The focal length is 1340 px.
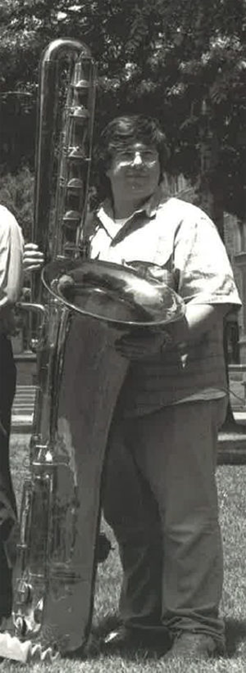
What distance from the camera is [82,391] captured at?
4.58 m

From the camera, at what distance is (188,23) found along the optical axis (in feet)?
45.8

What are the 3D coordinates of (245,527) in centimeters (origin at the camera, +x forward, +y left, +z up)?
(800, -73, -114)

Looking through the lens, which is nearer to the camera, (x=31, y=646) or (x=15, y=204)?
(x=31, y=646)

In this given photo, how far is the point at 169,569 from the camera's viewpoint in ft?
15.4

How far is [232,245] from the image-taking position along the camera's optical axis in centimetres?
4922

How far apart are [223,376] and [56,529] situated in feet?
2.62

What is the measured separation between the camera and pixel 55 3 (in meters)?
15.0

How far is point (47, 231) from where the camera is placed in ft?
15.8

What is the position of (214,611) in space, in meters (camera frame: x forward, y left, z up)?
(4.70, -0.32, -0.97)

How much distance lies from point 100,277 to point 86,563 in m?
0.99

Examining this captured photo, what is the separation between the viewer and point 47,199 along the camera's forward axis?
4.86 meters

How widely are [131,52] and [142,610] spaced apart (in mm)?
10920

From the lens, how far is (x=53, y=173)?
4.86 m

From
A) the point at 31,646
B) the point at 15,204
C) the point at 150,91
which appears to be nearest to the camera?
the point at 31,646

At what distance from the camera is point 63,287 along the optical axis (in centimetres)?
454

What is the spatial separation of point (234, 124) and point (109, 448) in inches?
450

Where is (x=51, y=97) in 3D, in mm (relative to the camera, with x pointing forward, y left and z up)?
(4816, 259, 862)

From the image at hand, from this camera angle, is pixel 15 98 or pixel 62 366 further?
pixel 15 98

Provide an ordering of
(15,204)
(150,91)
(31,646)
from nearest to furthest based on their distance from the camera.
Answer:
1. (31,646)
2. (150,91)
3. (15,204)

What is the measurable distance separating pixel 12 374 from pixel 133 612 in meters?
1.00

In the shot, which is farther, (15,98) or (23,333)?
(15,98)

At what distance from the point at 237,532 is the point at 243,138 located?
8.77m
